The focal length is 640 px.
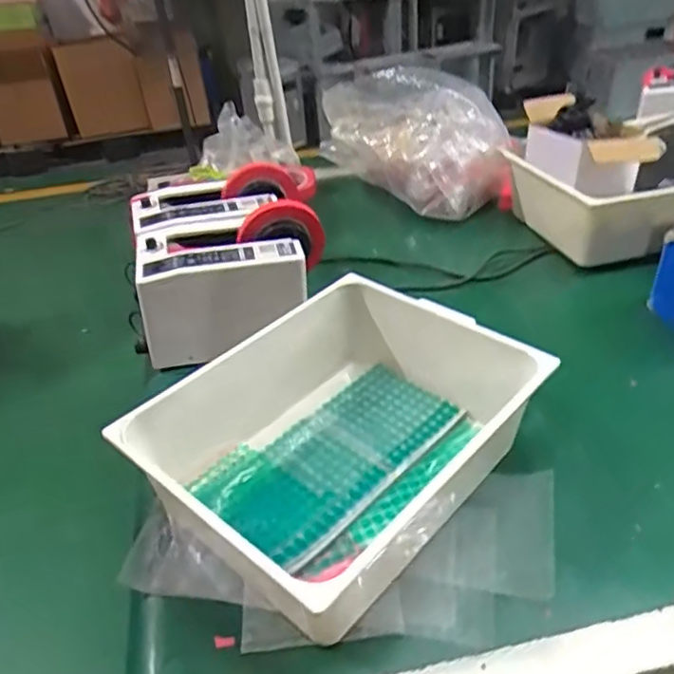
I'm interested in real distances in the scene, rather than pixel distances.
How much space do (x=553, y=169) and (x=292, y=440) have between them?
63.1cm

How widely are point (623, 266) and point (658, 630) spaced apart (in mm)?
640

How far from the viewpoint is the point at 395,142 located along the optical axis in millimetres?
1196

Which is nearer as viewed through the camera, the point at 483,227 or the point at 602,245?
the point at 602,245

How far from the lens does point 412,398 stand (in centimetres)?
74.9

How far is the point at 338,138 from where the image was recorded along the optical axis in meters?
1.28

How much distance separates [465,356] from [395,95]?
1.911 ft

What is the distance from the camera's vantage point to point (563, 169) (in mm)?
994

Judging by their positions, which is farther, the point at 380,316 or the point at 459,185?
the point at 459,185

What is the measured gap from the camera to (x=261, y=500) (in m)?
0.65

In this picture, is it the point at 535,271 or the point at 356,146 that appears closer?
the point at 535,271

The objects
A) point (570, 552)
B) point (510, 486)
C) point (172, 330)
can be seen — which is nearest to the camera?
point (570, 552)

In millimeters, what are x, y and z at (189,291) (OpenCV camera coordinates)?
(-186, -57, 800)

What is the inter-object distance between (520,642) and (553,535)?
10.7cm

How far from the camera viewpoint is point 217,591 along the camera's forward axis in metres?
0.58

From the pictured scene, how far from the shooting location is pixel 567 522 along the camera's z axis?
1.990 feet

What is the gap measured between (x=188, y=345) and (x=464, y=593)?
504 mm

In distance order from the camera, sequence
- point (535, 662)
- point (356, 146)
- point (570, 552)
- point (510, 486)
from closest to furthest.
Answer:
point (535, 662), point (570, 552), point (510, 486), point (356, 146)

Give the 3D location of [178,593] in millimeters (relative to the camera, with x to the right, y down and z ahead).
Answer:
(-146, 237, 586)

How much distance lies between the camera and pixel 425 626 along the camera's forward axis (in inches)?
21.47

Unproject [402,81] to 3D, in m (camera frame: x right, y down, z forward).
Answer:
(0.117, -0.461, 1.145)

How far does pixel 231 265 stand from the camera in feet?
2.56

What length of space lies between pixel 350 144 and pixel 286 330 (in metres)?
0.63
